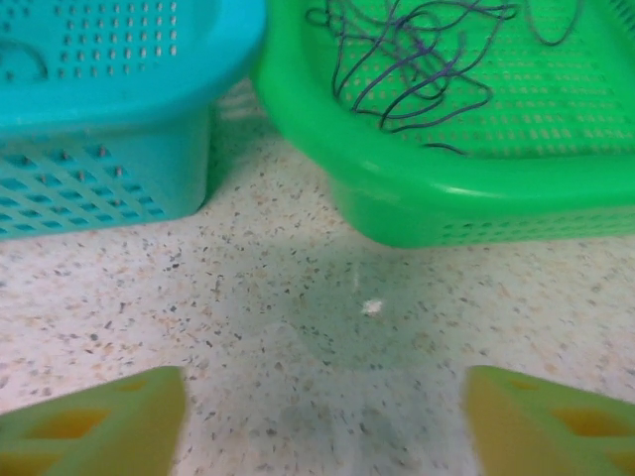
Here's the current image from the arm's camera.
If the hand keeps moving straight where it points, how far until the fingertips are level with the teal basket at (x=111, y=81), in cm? 2.0 centimeters ahead.
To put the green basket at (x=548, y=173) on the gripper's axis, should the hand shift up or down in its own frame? It's up in the gripper's frame.
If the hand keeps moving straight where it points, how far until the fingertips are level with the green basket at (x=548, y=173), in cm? 1.8 centimeters ahead.
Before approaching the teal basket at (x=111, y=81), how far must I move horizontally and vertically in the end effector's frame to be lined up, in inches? You'd move 1.8 inches left and 2.6 inches up.
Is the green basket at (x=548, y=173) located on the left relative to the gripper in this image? Nope
